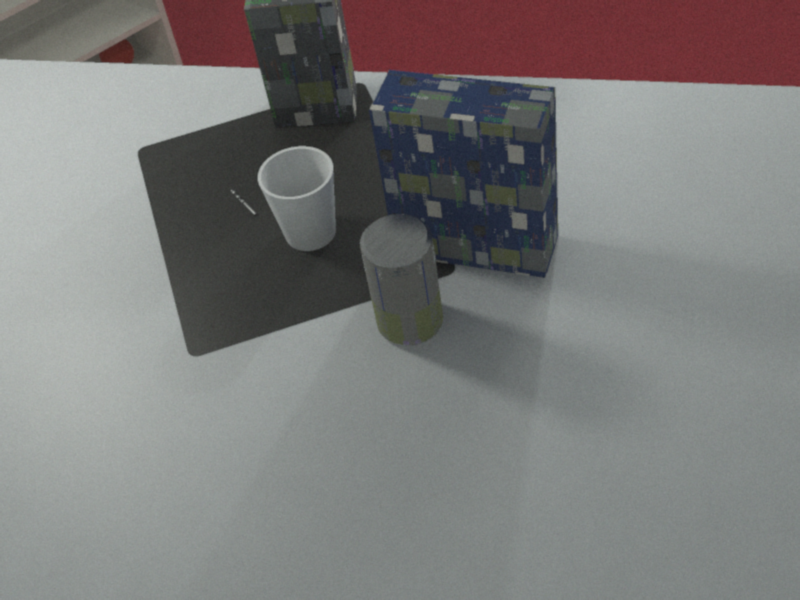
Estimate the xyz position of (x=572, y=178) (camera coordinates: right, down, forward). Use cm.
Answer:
(18.6, -13.1, 123.3)

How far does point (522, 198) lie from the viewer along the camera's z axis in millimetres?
1068

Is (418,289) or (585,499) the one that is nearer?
(585,499)

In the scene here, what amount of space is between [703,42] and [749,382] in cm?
186.8

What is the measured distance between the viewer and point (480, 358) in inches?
42.89

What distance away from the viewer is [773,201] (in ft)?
3.86

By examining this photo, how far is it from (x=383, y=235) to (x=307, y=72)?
325 millimetres

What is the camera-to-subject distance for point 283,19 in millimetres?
1229

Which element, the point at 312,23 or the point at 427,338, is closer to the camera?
the point at 427,338

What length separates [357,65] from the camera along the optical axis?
2.82 metres

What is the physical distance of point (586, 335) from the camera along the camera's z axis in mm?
1092

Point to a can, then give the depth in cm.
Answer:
(402,279), 103.2 cm

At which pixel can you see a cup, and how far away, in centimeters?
(303, 212), 115.4 centimeters

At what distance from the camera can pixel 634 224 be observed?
3.866 feet

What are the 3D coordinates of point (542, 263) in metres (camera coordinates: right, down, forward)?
(0.141, -0.036, 1.128)

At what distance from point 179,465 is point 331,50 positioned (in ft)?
1.61

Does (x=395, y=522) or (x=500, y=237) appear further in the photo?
(x=500, y=237)

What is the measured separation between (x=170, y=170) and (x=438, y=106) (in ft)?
1.36

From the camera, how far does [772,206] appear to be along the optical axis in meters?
1.17
